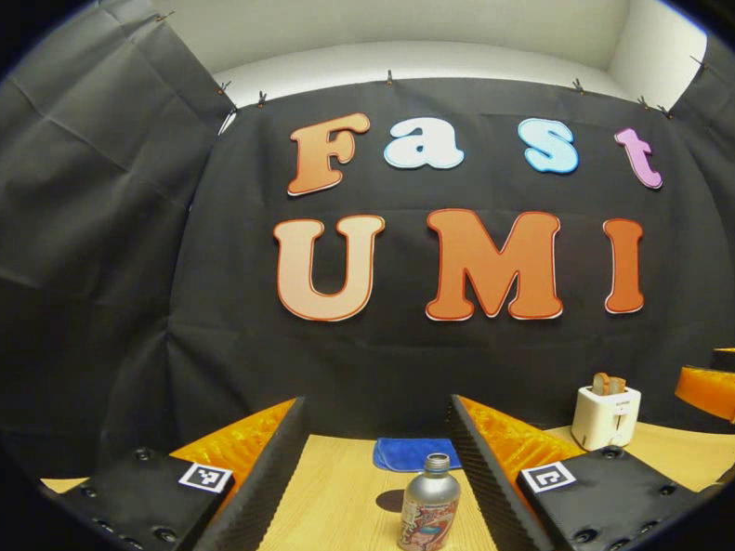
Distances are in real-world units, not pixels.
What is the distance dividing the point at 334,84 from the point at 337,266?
3.418 ft

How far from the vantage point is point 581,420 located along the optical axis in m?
0.52

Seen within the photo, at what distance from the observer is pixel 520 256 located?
0.70 meters

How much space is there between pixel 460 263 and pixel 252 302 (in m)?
0.57

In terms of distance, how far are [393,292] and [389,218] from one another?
22.6 cm

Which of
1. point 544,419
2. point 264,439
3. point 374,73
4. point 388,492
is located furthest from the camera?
point 374,73

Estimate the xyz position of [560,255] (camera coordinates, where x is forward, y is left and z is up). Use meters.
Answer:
(0.690, -0.529, 0.060)

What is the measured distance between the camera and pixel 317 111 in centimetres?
97.3

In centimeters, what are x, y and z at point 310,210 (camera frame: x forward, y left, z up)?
(83.8, 16.6, 21.5)

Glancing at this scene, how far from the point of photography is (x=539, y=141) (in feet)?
2.55

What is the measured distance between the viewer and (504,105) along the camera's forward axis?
2.789ft

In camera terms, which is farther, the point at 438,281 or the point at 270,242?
the point at 270,242

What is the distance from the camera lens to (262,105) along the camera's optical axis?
1.04 meters

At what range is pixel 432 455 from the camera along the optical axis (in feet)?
0.88

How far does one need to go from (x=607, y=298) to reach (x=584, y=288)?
0.09 m

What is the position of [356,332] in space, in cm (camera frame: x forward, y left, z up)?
(73.0, 2.8, -16.1)

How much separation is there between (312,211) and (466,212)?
435 millimetres

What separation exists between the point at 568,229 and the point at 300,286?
2.537 ft

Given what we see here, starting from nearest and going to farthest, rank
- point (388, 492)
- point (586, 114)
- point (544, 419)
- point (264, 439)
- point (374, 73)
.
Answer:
1. point (264, 439)
2. point (388, 492)
3. point (544, 419)
4. point (586, 114)
5. point (374, 73)

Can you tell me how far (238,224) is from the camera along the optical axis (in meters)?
0.84

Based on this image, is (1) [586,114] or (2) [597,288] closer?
(2) [597,288]

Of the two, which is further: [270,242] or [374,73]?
[374,73]

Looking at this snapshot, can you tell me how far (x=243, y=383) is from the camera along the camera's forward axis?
0.74 meters
